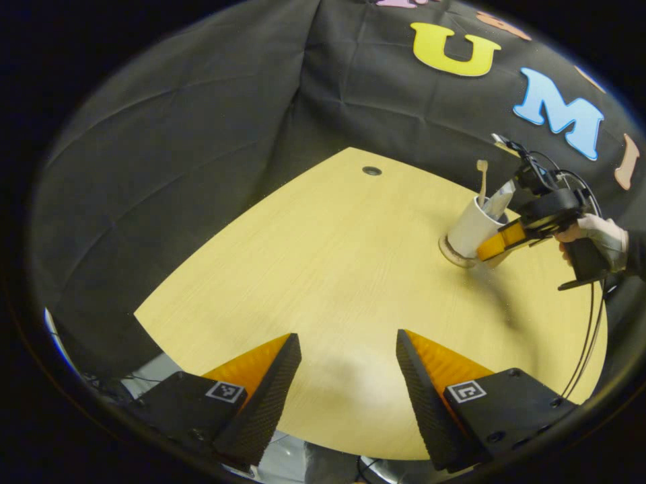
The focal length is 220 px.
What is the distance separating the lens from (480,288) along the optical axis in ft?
1.198

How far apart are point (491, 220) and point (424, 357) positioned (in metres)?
0.339

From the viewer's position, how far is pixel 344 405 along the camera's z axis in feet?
0.699

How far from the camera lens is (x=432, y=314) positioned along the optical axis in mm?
332

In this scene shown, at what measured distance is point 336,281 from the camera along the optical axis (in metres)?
0.361

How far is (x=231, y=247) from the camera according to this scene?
39.2cm

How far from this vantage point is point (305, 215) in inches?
18.39

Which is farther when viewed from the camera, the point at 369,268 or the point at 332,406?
the point at 369,268

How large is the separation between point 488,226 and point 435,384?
36.5 centimetres

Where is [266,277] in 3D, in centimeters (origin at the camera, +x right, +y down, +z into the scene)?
(-9.6, 6.7, 35.3)

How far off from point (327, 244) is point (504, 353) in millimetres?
452

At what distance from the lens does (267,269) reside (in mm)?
363

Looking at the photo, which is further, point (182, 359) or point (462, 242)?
point (462, 242)

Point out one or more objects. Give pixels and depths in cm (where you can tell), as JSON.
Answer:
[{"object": "light wooden table", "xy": [317, 269], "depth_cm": 37.4}, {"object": "wooden toothbrush", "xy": [482, 168]}, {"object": "white cup", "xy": [466, 227], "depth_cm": 35.4}, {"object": "round coaster", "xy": [449, 253], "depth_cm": 41.0}, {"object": "toothpaste tube", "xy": [503, 197], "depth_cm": 27.3}]

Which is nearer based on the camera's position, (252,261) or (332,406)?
(332,406)

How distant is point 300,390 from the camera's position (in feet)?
0.755

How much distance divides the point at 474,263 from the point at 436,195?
284 mm

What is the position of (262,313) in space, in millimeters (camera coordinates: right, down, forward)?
(-96, 125, 308)
